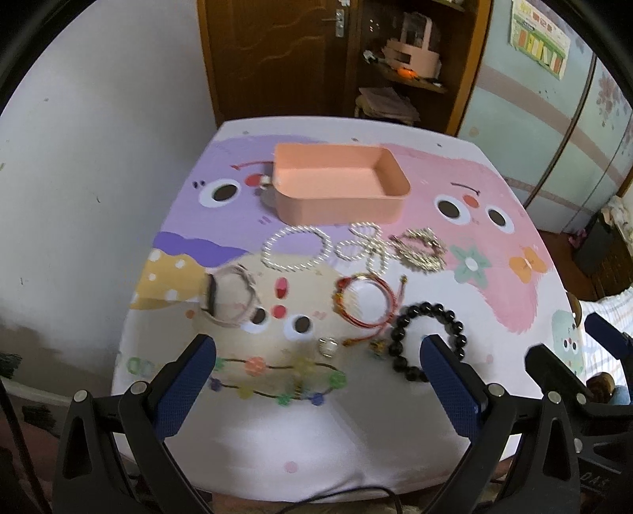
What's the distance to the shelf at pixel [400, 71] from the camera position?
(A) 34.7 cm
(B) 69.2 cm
B
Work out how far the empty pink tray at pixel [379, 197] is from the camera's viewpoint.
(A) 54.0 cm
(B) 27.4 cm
B
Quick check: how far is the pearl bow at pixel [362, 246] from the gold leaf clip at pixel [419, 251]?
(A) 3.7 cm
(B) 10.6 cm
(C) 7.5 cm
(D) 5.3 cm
C
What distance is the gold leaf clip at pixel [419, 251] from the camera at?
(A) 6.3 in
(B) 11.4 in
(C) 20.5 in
B
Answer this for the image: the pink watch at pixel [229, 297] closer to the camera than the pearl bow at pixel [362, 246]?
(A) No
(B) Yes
B
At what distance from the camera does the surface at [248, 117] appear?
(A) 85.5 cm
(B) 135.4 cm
B
